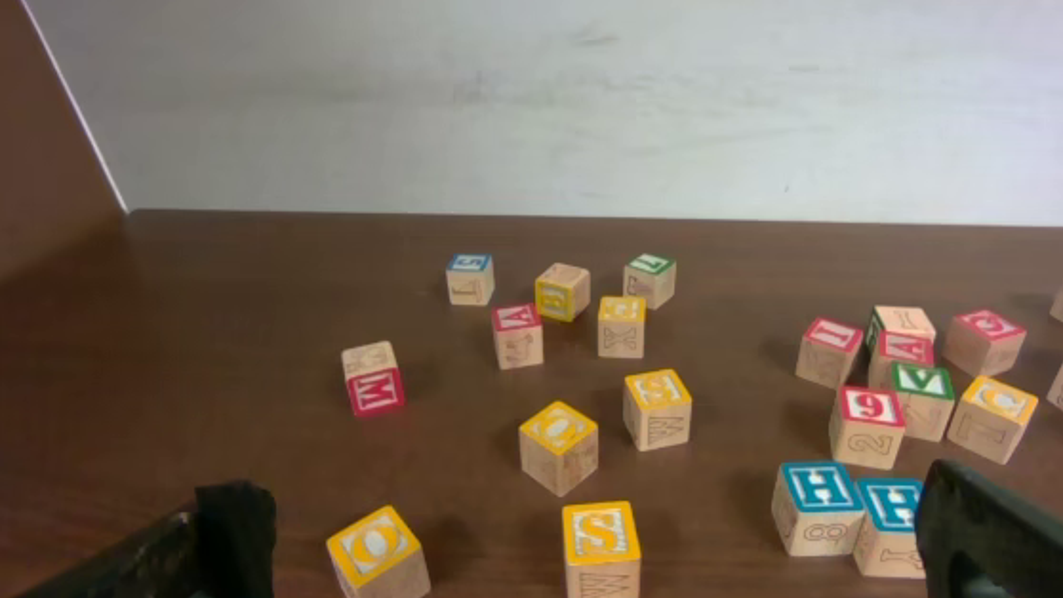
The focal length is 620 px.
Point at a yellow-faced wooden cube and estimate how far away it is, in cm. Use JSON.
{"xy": [602, 547], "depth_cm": 25.7}
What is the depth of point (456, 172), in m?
0.63
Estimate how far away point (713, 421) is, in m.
0.37
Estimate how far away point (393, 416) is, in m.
0.38
